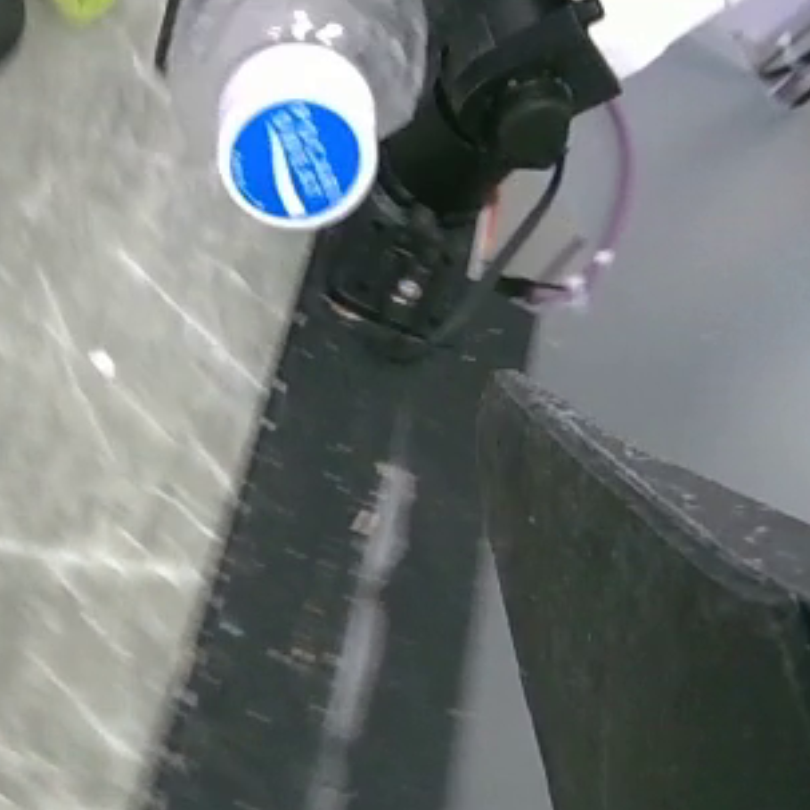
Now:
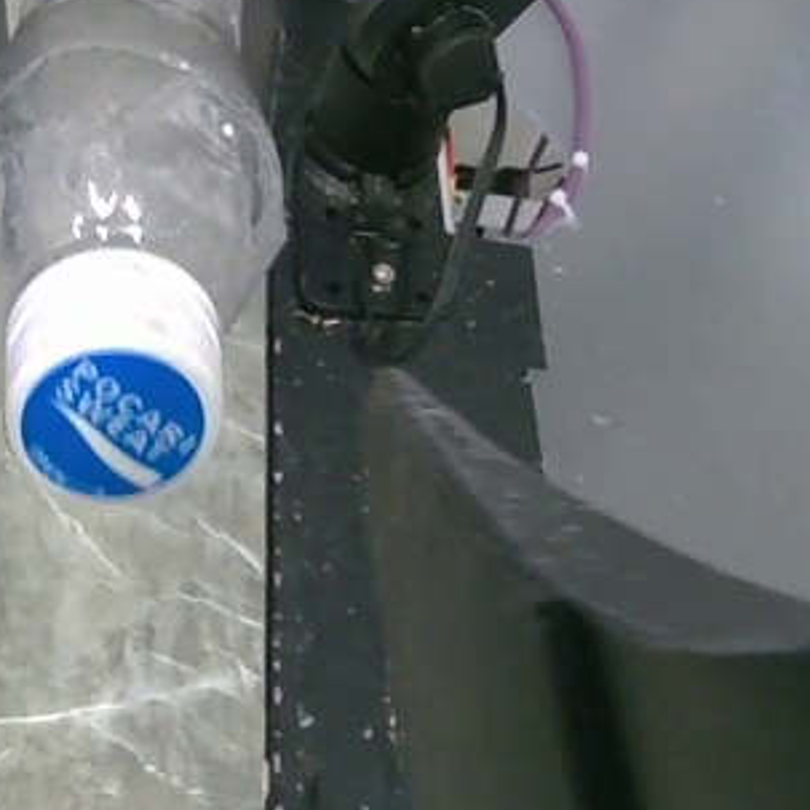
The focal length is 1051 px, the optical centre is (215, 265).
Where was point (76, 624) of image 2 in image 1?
[61, 480]
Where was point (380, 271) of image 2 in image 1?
[408, 286]
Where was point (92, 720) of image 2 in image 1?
[52, 563]
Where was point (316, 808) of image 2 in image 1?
[221, 704]
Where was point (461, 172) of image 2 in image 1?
[497, 234]
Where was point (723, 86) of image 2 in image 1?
[742, 245]
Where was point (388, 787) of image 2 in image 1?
[283, 705]
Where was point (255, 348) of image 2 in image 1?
[279, 314]
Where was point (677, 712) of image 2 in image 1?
on the gripper
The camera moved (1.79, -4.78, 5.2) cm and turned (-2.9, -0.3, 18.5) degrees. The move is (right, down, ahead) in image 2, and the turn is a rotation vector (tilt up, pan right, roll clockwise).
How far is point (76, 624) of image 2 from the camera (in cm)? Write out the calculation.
In image 1: (61, 480)
Lens distortion: small
Corrected for the turn = (61, 480) rotated by (2.9, 0.3, -18.5) degrees = (135, 462)
Shift in y = 462 - 624 = -162 px
Pixels from centre = 462 - 265 = 197 px
Depth = (focal length * move down - pixels from centre * move ahead) / shift = (1051 * (-4.78) - 197 * 5.2) / (-162) = (-5023.78 - 1024.4) / (-162) = -6048.18 / (-162) = 37.3 cm
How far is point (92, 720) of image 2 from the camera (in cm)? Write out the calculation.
In image 1: (52, 563)
Lens distortion: small
Corrected for the turn = (52, 563) rotated by (2.9, 0.3, -18.5) degrees = (153, 542)
Shift in y = 542 - 720 = -178 px
Pixels from centre = 542 - 265 = 277 px
Depth = (focal length * move down - pixels from centre * move ahead) / shift = (1051 * (-4.78) - 277 * 5.2) / (-178) = (-5023.78 - 1440.4) / (-178) = -6464.18 / (-178) = 36.3 cm
